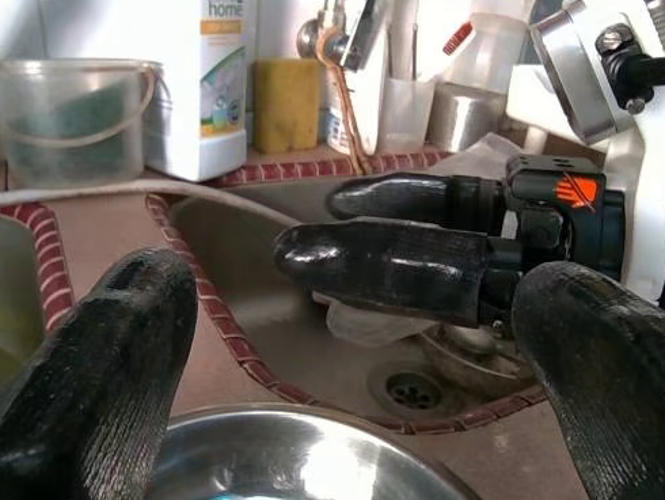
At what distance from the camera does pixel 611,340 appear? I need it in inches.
roughly 3.0 inches

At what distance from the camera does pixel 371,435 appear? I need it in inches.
roughly 7.3 inches

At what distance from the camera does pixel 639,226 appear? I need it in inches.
roughly 6.2 inches

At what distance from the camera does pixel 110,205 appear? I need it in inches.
roughly 15.6 inches

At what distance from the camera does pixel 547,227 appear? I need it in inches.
roughly 6.5 inches

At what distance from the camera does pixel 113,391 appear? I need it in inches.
roughly 2.5 inches

